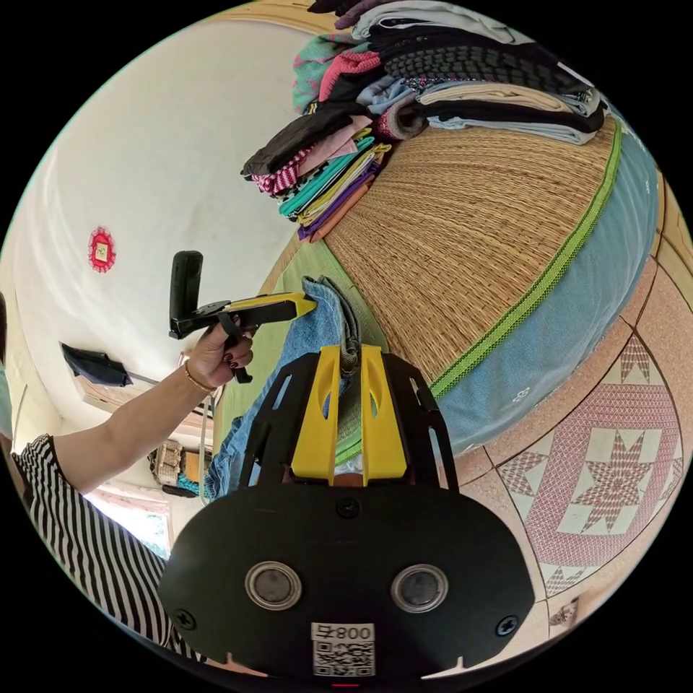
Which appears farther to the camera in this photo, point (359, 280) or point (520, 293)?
point (359, 280)

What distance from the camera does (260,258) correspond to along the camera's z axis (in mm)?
1020

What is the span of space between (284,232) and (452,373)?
3.670ft

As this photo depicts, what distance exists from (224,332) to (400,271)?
263 mm

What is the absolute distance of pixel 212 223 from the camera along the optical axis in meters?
0.78

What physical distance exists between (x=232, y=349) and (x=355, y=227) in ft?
1.34

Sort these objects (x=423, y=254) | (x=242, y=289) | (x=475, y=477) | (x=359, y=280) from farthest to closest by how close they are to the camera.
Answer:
1. (x=242, y=289)
2. (x=475, y=477)
3. (x=359, y=280)
4. (x=423, y=254)

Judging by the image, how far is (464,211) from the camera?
0.21 meters

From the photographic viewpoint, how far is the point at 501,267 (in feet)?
0.54

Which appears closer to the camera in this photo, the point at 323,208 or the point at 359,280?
the point at 359,280

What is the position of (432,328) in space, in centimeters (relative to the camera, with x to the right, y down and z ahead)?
(9.4, -2.7, 21.5)

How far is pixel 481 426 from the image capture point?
21.6cm

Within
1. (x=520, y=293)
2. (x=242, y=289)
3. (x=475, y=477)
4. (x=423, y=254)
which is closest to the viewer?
(x=520, y=293)

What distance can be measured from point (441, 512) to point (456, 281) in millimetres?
228

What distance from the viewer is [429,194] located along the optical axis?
278 millimetres

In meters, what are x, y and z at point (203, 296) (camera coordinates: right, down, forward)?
(-0.906, -0.349, 1.042)

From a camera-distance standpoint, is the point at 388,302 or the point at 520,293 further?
the point at 388,302

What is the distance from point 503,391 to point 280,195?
662 millimetres

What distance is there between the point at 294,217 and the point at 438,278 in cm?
53.2

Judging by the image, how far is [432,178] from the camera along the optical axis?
0.920 ft

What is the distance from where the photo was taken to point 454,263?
21.3 centimetres

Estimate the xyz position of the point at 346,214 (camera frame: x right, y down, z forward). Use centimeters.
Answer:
(-0.7, -41.8, 53.1)

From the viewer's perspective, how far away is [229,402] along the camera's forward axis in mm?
1100
